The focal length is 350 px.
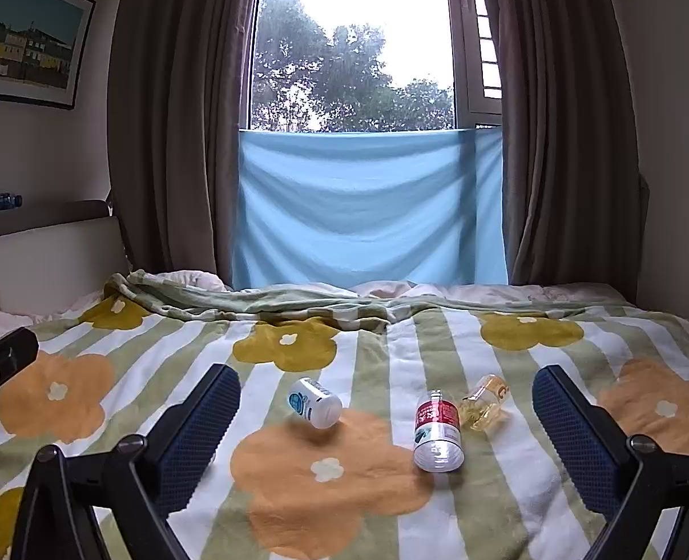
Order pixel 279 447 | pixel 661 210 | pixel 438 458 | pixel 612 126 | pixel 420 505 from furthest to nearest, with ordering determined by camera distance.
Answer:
pixel 612 126 > pixel 661 210 > pixel 279 447 > pixel 438 458 > pixel 420 505

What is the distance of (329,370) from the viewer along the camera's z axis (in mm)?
693

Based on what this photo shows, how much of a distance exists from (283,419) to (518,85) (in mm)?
1233

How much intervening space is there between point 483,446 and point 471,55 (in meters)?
1.389

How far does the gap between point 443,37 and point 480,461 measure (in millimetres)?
1486

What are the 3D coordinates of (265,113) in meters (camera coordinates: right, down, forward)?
(-0.338, -0.674, 1.300)

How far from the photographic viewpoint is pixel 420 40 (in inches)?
46.48

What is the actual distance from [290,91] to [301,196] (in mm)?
448

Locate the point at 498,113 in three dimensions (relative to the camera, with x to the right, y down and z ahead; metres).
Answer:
(0.599, -0.661, 1.185)

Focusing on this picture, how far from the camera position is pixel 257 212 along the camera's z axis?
136.2 centimetres

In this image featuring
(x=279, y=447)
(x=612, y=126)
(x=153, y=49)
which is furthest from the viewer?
(x=153, y=49)

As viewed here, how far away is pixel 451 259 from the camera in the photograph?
4.380 ft

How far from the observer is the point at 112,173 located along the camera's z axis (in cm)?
117.4

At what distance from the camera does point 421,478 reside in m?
0.390

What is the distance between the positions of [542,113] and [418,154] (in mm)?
497

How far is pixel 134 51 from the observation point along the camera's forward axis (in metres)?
1.039

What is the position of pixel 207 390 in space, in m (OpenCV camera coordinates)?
(-0.042, 0.034, 0.098)

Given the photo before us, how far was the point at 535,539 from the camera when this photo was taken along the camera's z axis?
0.259 m

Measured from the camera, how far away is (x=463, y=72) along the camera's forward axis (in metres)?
1.168

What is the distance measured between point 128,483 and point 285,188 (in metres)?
1.346

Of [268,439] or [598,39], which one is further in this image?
[598,39]

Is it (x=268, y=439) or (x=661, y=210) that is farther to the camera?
(x=661, y=210)
